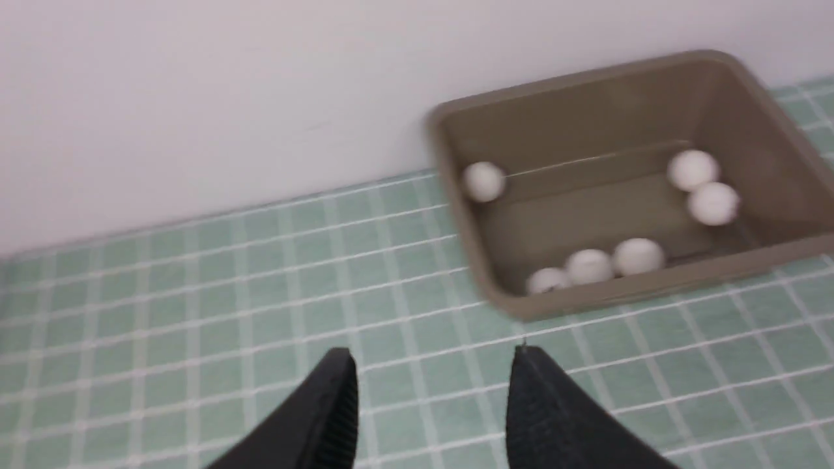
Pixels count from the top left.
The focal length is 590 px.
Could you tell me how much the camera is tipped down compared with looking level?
58 deg.
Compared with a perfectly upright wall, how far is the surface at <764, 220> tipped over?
11 deg.
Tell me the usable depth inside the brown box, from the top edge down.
8.9 cm.
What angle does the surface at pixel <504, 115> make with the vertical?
6 deg.
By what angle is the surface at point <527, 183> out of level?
1 deg.
